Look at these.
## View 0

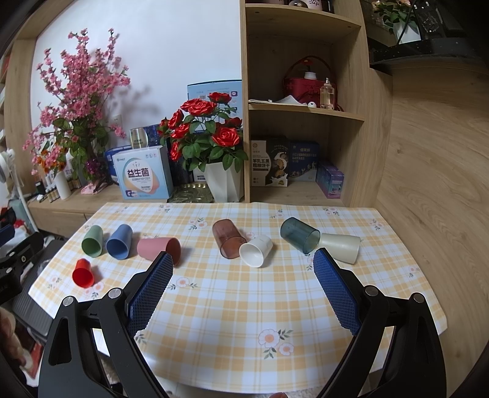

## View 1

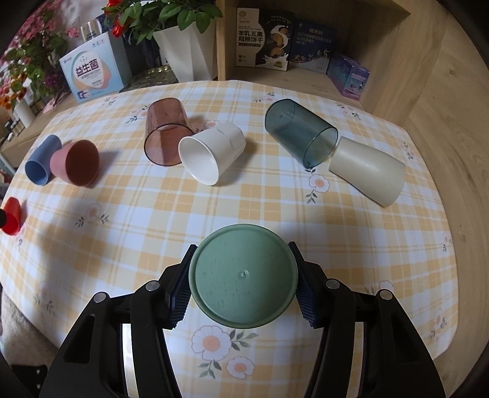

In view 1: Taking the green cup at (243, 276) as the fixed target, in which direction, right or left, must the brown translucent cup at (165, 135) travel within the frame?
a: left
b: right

b

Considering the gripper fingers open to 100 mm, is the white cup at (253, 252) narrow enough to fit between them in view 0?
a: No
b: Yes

b

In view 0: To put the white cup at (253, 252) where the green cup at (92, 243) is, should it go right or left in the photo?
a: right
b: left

b

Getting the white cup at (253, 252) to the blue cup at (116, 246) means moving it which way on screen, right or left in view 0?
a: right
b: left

b

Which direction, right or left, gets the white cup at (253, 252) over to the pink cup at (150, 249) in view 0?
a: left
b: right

a

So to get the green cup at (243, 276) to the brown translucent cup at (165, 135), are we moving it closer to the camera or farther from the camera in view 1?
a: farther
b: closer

a

